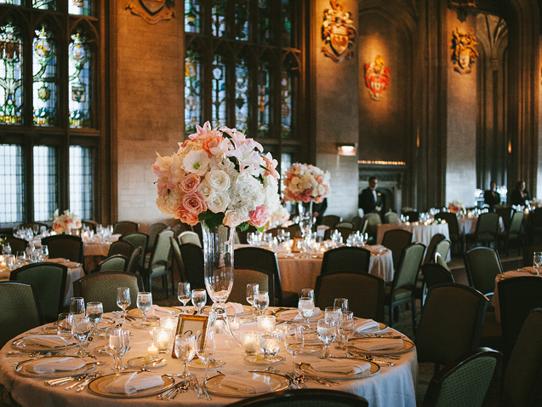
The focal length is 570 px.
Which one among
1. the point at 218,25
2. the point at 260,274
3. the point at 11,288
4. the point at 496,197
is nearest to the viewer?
the point at 11,288

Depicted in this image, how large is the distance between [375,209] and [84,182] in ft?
20.4

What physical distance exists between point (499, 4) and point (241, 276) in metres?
19.7

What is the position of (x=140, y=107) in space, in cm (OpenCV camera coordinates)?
(-245, -180, 1075)

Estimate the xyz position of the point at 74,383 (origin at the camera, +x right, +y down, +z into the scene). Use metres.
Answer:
(-0.75, 0.69, 2.17)

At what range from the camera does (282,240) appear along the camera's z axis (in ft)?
23.6

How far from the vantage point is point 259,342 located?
8.35ft

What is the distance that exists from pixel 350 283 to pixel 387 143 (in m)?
15.4

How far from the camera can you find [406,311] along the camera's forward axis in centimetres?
730

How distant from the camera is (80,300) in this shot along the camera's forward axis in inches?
102

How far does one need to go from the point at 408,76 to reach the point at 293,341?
17.9 metres

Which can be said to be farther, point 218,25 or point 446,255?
point 218,25

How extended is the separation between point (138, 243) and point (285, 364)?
5342mm

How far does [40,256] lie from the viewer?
17.4 ft

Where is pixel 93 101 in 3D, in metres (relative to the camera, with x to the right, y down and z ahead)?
(-3.35, -1.91, 10.75)

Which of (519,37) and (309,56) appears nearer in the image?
(309,56)

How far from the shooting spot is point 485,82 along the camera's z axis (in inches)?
968

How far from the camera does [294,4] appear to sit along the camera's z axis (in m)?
13.7

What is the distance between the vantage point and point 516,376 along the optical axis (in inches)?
104

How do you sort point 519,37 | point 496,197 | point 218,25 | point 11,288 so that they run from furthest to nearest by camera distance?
point 519,37 > point 496,197 > point 218,25 > point 11,288

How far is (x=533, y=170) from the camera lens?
2029 centimetres

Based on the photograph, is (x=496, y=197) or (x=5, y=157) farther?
(x=496, y=197)

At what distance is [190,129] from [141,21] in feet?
7.68
